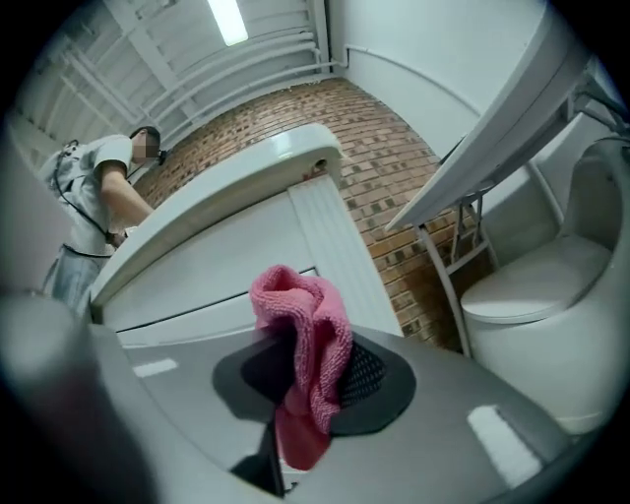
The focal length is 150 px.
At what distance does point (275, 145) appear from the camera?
0.125m

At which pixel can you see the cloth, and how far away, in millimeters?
[307,339], 70 millimeters

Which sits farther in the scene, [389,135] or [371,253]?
[389,135]

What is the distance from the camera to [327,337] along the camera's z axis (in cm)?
7.4

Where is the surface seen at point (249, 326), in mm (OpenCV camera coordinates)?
(-63, 72, 125)

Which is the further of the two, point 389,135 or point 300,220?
point 389,135

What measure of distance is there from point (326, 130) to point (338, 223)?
9.9 centimetres

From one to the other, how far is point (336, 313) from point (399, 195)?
0.731 metres

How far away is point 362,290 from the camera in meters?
0.123

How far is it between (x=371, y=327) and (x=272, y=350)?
8.8cm

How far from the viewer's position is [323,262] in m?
0.132

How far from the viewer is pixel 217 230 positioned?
153 mm

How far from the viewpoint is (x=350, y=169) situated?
68.0cm

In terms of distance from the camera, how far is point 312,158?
0.128 m

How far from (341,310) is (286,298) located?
3.0 centimetres

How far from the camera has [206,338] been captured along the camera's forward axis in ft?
0.415

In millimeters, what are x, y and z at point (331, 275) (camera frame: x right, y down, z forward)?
(13, 22, 129)

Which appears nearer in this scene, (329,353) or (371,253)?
(329,353)
